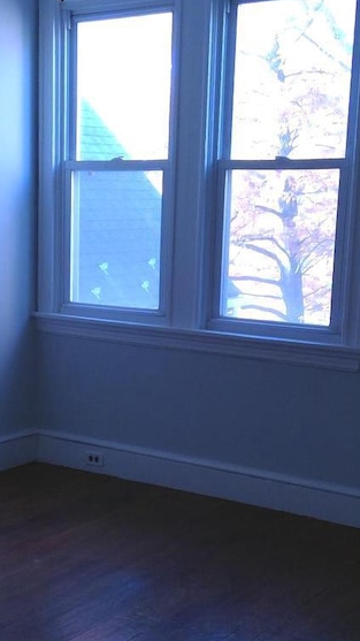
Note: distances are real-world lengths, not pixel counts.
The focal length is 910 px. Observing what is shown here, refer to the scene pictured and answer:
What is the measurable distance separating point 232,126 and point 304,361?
3.91ft

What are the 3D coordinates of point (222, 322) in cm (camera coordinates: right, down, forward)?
(21, 1, 456)

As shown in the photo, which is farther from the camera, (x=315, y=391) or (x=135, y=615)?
(x=315, y=391)

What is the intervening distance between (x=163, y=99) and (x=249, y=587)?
96.7 inches

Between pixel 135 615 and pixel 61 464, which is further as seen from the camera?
pixel 61 464

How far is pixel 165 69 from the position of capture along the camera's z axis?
4652 millimetres

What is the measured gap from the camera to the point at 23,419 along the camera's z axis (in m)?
5.13

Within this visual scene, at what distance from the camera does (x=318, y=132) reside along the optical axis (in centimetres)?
426

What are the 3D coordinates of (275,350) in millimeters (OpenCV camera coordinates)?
(447, 144, 4342)

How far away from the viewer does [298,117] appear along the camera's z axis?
431 cm

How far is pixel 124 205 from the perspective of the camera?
4842mm

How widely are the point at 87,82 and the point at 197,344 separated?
156 cm

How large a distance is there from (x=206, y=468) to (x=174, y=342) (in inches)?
26.0

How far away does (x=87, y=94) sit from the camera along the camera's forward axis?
16.2 feet

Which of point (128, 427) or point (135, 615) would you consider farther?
point (128, 427)

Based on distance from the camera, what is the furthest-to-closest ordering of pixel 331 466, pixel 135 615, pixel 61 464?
pixel 61 464 → pixel 331 466 → pixel 135 615

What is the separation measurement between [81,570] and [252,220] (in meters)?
1.87

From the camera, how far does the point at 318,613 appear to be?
10.9ft

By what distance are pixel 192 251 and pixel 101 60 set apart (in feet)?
3.88

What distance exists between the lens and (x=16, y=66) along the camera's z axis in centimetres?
486

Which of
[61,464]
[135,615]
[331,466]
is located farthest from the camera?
[61,464]

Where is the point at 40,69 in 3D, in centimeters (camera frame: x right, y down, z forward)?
(-75, -135, 497)

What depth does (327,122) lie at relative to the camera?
4.23 metres
